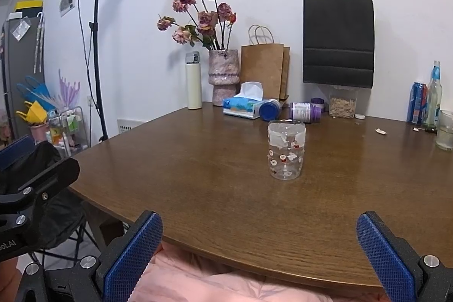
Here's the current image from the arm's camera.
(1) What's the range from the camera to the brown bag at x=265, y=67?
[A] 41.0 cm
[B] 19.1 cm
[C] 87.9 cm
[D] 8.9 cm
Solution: [C]
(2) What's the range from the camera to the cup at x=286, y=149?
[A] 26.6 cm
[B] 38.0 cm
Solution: [B]
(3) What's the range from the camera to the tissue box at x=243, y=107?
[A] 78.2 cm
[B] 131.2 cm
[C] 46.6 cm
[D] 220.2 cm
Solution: [A]
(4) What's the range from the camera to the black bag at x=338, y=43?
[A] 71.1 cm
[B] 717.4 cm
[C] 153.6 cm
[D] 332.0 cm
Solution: [A]
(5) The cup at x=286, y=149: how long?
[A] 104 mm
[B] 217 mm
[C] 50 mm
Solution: [A]
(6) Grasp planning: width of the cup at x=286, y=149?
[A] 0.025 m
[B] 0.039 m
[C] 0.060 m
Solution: [C]
